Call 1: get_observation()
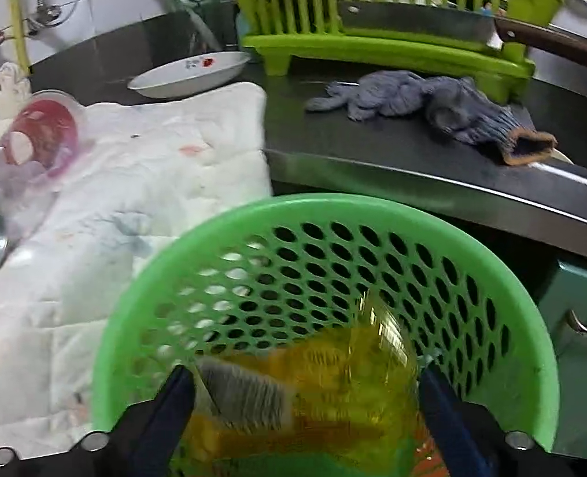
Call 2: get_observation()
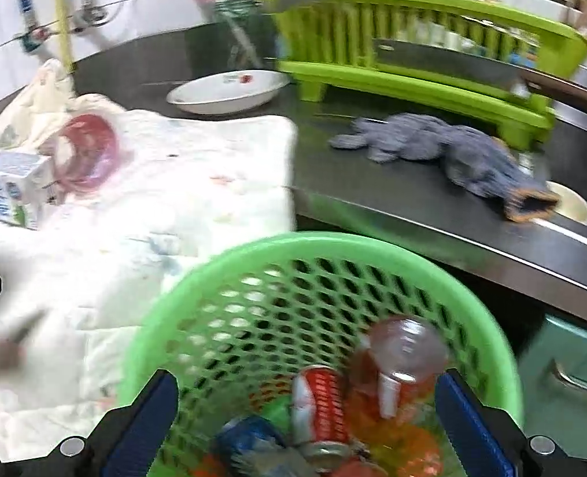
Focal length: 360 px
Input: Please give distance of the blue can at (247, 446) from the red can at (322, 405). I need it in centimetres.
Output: 9.8 cm
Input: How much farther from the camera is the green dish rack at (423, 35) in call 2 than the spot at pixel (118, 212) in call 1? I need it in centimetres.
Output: 12.3 cm
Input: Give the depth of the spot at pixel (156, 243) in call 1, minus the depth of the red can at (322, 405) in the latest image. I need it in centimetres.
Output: -8.0 cm
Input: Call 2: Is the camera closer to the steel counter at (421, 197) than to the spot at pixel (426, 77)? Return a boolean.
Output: True
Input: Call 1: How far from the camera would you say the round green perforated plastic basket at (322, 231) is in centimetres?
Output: 28.8 cm
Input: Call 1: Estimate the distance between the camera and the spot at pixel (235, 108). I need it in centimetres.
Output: 29.6 cm
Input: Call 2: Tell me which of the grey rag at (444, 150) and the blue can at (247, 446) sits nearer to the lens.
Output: The blue can
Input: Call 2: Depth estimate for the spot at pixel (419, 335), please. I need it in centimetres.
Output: 26.5 cm
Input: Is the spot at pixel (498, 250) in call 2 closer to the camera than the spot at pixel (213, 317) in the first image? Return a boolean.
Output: True
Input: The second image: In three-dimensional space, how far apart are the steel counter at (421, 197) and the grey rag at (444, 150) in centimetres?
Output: 6.2 cm
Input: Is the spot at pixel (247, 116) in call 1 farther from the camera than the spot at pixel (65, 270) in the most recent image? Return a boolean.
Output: True
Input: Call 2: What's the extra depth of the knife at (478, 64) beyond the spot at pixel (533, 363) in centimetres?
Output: 5.2 cm
